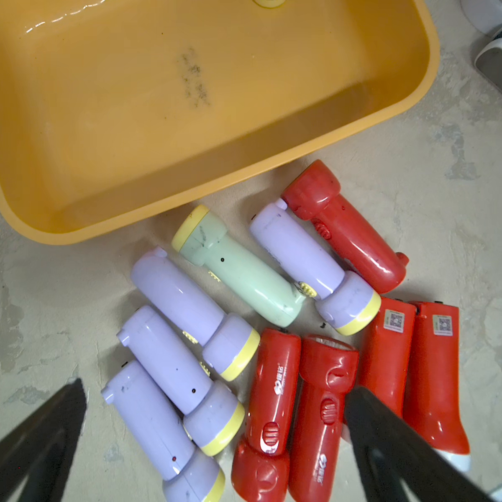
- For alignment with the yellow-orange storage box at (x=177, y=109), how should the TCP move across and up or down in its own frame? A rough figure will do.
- left 4 centimeters / up 7 centimeters
